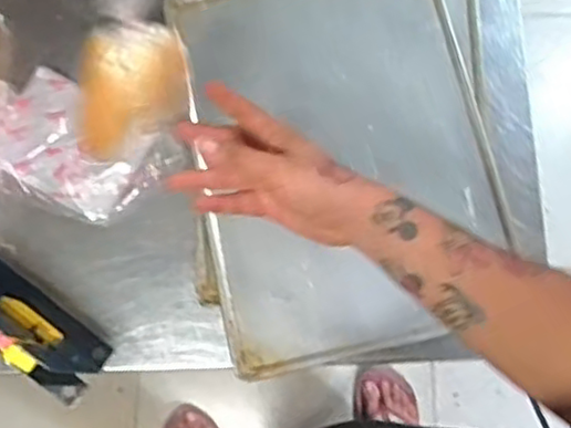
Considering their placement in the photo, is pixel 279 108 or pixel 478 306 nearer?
pixel 478 306

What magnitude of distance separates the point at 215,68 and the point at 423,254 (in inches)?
16.30

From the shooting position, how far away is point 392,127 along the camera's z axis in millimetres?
798

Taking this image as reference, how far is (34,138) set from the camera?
811 millimetres

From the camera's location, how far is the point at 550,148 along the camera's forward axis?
151.6 centimetres

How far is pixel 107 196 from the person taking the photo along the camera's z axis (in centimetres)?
78.7

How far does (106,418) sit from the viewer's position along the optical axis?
1.435m

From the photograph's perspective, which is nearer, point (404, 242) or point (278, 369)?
point (404, 242)

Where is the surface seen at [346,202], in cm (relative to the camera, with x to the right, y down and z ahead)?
(4.6, -0.9, 53.0)

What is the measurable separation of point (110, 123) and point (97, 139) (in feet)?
0.058

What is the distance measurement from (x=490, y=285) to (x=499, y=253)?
31 mm

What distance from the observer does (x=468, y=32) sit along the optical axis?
0.824 meters

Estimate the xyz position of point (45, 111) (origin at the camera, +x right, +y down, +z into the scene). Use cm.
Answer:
(-26.1, -11.5, 81.0)

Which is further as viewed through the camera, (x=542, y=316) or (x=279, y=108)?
(x=279, y=108)

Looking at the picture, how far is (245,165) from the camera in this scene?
52.7 centimetres

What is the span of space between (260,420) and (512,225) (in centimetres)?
81.3

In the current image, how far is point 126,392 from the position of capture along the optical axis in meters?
1.437

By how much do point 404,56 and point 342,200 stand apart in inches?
13.28

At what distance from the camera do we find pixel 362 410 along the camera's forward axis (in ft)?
4.541

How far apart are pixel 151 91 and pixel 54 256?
0.286 m

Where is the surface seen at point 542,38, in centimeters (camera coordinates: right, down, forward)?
(57.7, -39.4, 155.6)
